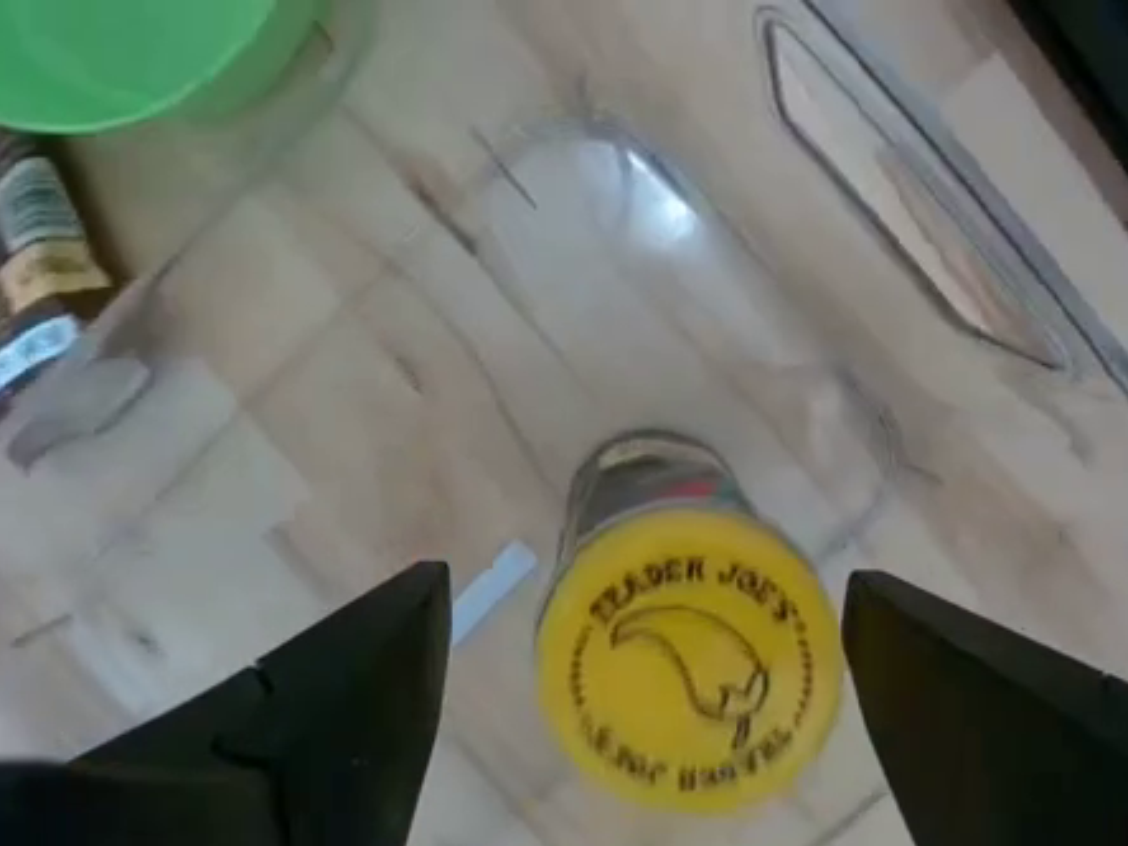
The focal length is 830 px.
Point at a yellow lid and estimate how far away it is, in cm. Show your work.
Position in the image: (689, 659)
Opposite edges: (669, 806), (711, 511)
Size in pixels = √((711 − 669)² + (806 − 511)²) = 298 px
Real size ≈ 4.7 cm
Depth = focal length × real size ÷ size in pixels = 830 × 4.7 ÷ 298 = 13.1 cm
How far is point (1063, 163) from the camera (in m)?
0.21
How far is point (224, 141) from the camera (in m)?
0.23
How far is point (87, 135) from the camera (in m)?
0.23
